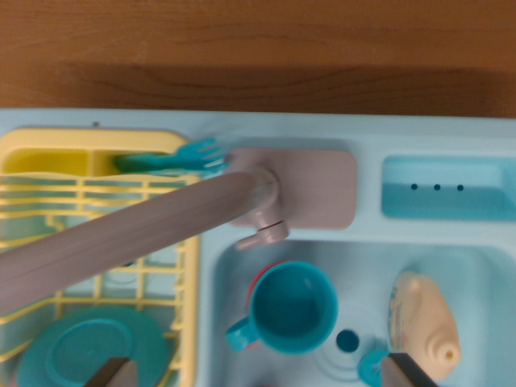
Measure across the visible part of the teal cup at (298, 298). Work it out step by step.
Physical size ≈ 5.8 cm
Edge pixels: (270, 346), (317, 268)
Size in pixels = √((317 − 270)² + (346 − 268)²) = 91 px
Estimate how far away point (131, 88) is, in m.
0.421
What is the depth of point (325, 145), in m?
0.313
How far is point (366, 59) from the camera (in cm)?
41.1
